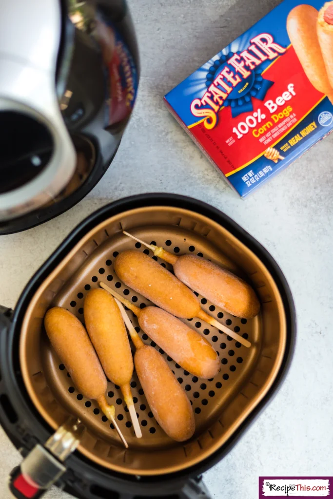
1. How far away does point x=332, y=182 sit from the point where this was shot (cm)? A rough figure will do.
64 centimetres.
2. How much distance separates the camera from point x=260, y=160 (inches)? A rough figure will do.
I'd say 23 inches.
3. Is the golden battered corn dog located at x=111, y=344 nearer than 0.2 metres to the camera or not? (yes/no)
No
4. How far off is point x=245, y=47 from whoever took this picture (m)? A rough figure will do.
Maybe 0.59 metres.
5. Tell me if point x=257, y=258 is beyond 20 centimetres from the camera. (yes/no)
Yes
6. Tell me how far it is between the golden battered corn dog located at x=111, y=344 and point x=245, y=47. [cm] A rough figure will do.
It's about 34 centimetres.
